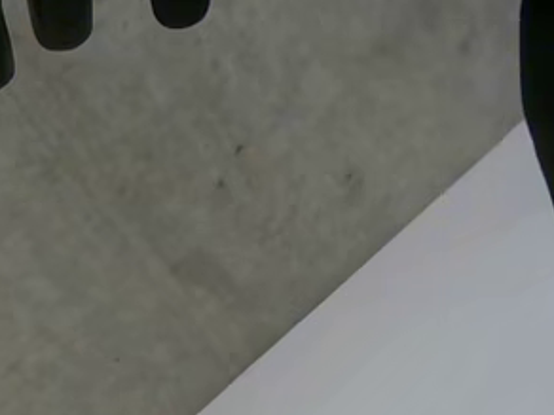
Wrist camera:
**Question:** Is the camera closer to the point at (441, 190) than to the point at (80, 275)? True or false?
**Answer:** false

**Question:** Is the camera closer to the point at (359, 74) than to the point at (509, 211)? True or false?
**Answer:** false

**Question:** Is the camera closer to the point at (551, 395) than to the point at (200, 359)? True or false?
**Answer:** true

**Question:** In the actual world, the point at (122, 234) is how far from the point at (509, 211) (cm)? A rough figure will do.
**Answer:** 33 cm

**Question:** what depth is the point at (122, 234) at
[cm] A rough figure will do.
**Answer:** 67 cm

